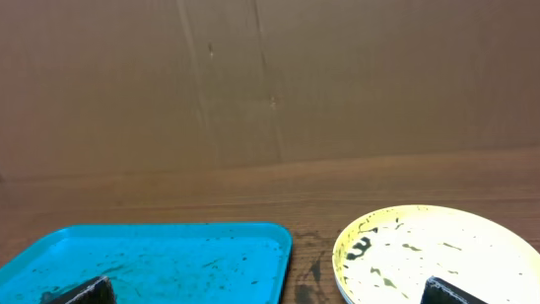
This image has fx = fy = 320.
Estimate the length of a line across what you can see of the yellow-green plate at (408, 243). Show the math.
Real span ≈ 18.1 cm
Opposite edges: (341, 292), (539, 255)
Span in pixels = √((539 − 341)² + (292 − 255)²) = 201 px
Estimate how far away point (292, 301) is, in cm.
32.6
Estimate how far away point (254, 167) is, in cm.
65.6
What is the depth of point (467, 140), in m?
0.552
